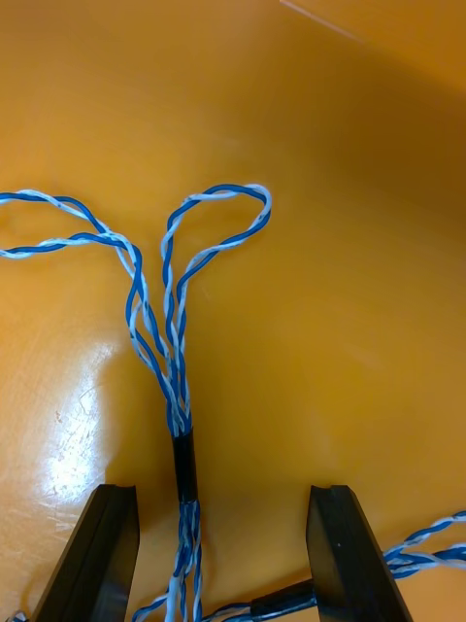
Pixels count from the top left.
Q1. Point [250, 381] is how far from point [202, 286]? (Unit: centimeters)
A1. ~2.6 cm.

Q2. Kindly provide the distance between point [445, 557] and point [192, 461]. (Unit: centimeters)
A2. ~7.0 cm.

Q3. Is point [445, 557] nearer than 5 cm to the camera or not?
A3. Nope.

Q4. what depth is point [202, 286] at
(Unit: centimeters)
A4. ~9.0 cm.

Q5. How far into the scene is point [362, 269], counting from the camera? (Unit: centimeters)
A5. ~8.8 cm.

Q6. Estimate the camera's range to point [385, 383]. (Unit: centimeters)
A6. ~9.4 cm.

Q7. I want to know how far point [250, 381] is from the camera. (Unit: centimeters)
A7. ~9.5 cm.

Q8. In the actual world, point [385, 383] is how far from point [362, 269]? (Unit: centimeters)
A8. ~2.9 cm.

